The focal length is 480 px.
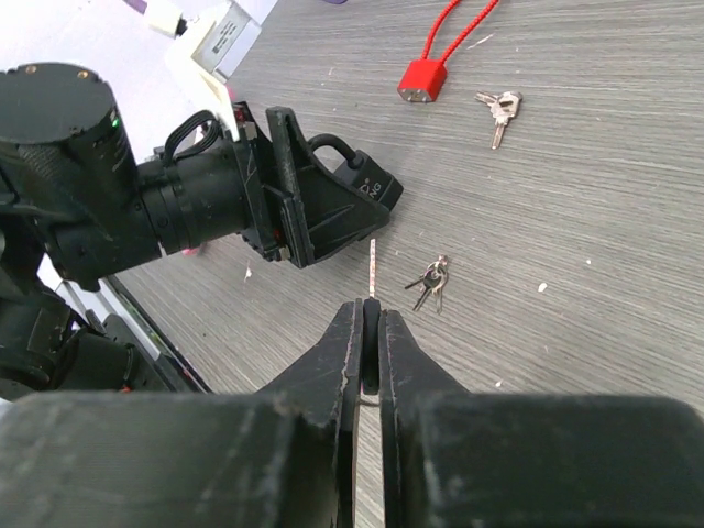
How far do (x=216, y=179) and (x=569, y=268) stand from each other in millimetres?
215

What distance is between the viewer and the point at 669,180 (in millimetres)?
253

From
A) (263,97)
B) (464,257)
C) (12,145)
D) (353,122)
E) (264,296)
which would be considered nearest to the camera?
(12,145)

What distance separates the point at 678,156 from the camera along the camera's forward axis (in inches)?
10.09

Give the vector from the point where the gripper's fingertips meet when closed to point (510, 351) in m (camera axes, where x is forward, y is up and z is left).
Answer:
(0.119, -0.033, -0.085)

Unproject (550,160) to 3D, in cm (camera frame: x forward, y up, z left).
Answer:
(30.7, 6.9, -13.2)

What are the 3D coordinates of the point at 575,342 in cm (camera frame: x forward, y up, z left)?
(24.8, -4.2, -12.1)

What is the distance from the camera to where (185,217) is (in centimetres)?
28.8

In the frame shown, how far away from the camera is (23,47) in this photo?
0.62 metres

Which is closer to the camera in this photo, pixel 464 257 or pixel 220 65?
pixel 220 65

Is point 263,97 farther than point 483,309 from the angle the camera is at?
Yes

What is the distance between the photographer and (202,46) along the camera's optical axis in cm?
26.7

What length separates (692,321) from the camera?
8.58 inches

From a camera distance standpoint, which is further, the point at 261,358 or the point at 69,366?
the point at 69,366

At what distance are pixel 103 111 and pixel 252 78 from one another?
1.518 feet

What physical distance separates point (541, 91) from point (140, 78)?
595 mm

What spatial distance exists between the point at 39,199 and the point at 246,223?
4.45 inches

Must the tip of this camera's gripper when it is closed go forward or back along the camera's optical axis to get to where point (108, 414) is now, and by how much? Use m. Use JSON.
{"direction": "back", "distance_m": 0.114}

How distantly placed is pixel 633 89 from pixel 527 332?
17.3cm

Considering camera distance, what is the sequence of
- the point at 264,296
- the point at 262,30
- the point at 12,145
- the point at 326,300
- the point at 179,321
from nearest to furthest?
the point at 12,145 < the point at 326,300 < the point at 264,296 < the point at 179,321 < the point at 262,30

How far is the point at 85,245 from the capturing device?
0.878 ft

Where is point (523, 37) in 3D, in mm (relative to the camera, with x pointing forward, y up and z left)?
(372, 181, -137)

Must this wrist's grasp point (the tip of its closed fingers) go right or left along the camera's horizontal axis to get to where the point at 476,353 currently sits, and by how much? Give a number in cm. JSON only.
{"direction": "right", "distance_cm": 6.9}

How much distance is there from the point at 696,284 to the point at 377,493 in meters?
0.21

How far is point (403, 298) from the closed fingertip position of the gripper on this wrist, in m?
0.19

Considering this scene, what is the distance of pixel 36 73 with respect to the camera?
0.23 m

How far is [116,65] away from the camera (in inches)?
26.87
